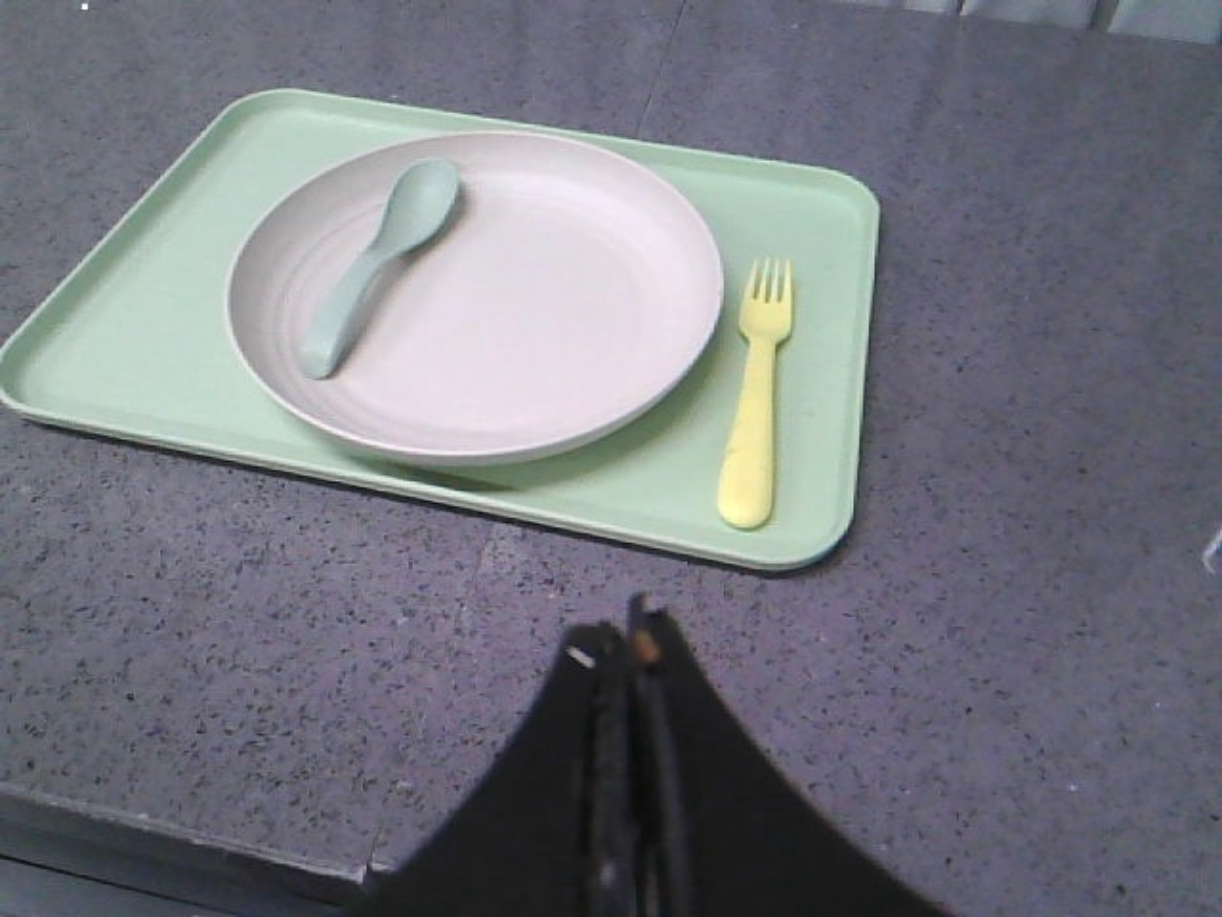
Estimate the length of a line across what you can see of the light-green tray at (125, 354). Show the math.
True size ≈ 37.7 cm
Edge pixels: (83, 262), (861, 379)
Size in pixels = sqrt((861 - 83)^2 + (379 - 262)^2) = 787 px
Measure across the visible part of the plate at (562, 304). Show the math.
True size ≈ 22.0 cm
Edge pixels: (227, 310), (720, 286)
Size in pixels = sqrt((720 - 227)^2 + (310 - 286)^2) = 494 px
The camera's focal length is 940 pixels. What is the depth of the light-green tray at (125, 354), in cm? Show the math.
Depth = focal length * true size / size in pixels = 940 * 37.7 / 787 = 45.0 cm
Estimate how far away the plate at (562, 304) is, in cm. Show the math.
Depth = focal length * true size / size in pixels = 940 * 22.0 / 494 = 41.9 cm
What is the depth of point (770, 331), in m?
0.444
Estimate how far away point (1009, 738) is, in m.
0.324
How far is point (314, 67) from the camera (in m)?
0.611
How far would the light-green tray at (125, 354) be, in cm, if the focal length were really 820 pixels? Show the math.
Depth = focal length * true size / size in pixels = 820 * 37.7 / 787 = 39.3 cm
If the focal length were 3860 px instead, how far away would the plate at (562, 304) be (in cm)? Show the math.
Depth = focal length * true size / size in pixels = 3860 * 22.0 / 494 = 171.9 cm
